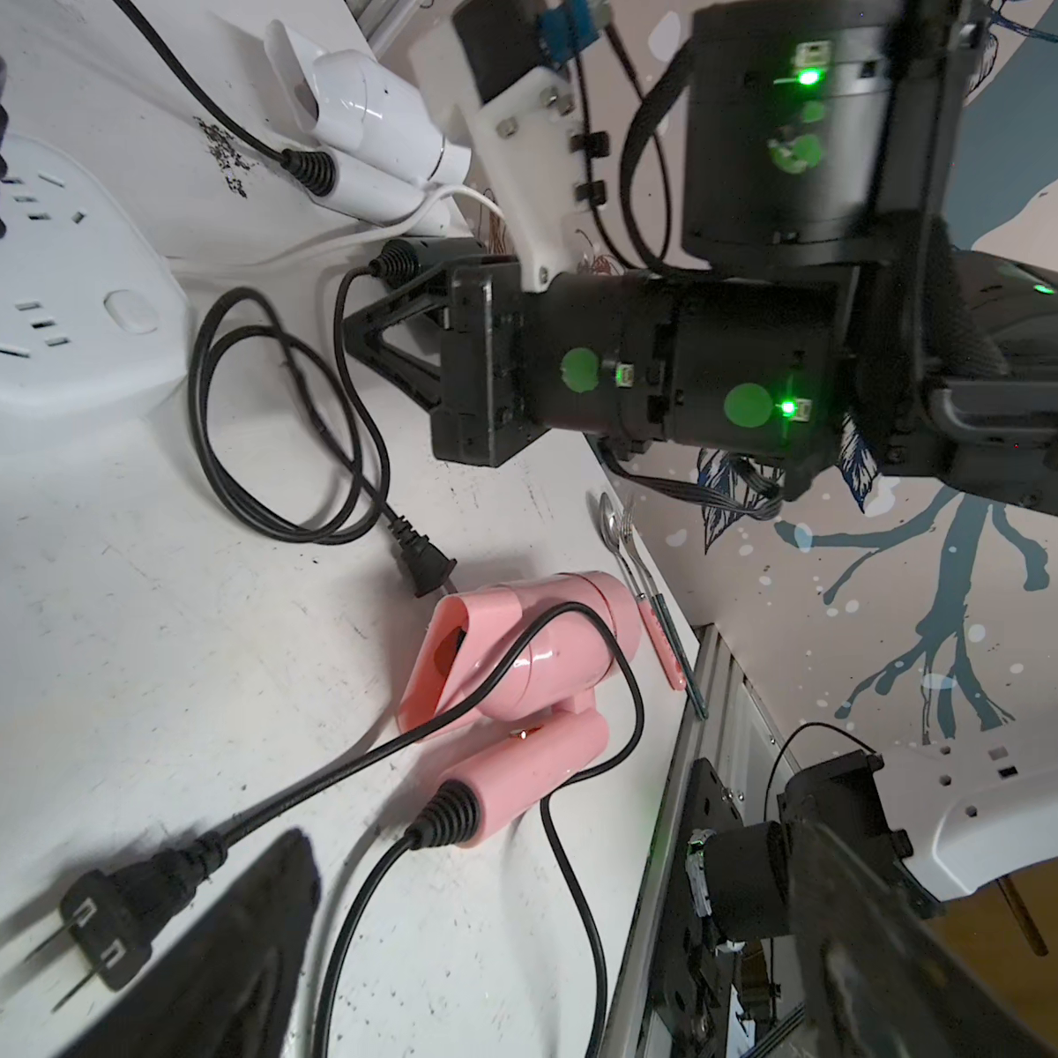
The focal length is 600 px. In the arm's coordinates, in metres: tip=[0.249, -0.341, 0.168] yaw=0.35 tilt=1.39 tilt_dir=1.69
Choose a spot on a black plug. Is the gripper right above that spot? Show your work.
Black plug: pixel (115, 909)
Going straight down, the gripper lands at: (109, 993)
Offset right in the picture ≈ -0.015 m
Offset up in the picture ≈ 0.013 m
Picture right, in the arm's axes = (cos(yaw), sin(yaw)) = (cos(0.35), sin(0.35)) = (0.939, 0.343)
Picture up, in the arm's axes = (-sin(yaw), cos(yaw)) = (-0.343, 0.939)
Move = offset right × picture right + offset up × picture up = -0.015 × (0.939, 0.343) + 0.013 × (-0.343, 0.939) = (-0.019, 0.007) m
Goal = tip + move = (0.249, -0.341) + (-0.019, 0.007) = (0.230, -0.334) m
Distance to move = √((-0.019)² + 0.007²) = 0.02025 m
Lined up (within 0.02 m)? 0.02025 ≥ 0.02, so no
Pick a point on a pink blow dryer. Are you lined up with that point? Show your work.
Pink blow dryer: pixel (520, 769)
Going straight down, the gripper lands at: (109, 993)
Offset right in the picture ≈ 0.129 m
Offset up in the picture ≈ 0.096 m
Picture right, in the arm's axes = (cos(yaw), sin(yaw)) = (cos(0.35), sin(0.35)) = (0.939, 0.343)
Picture up, in the arm's axes = (-sin(yaw), cos(yaw)) = (-0.343, 0.939)
Move = offset right × picture right + offset up × picture up = 0.129 × (0.939, 0.343) + 0.096 × (-0.343, 0.939) = (0.088, 0.134) m
Goal = tip + move = (0.249, -0.341) + (0.088, 0.134) = (0.337, -0.207) m
Distance to move = √(0.088² + 0.134²) = 0.160 m
Lined up (within 0.02 m)? 0.160 ≥ 0.02, so no
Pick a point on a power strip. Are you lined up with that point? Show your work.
Power strip: pixel (44, 343)
Going straight down, the gripper lands at: (109, 993)
Offset right in the picture ≈ -0.109 m
Offset up in the picture ≈ 0.141 m
Picture right, in the arm's axes = (cos(yaw), sin(yaw)) = (cos(0.35), sin(0.35)) = (0.939, 0.343)
Picture up, in the arm's axes = (-sin(yaw), cos(yaw)) = (-0.343, 0.939)
Move = offset right × picture right + offset up × picture up = -0.109 × (0.939, 0.343) + 0.141 × (-0.343, 0.939) = (-0.151, 0.095) m
Goal = tip + move = (0.249, -0.341) + (-0.151, 0.095) = (0.098, -0.246) m
Distance to move = √((-0.151)² + 0.095²) = 0.178 m
Lined up (within 0.02 m)? 0.178 ≥ 0.02, so no
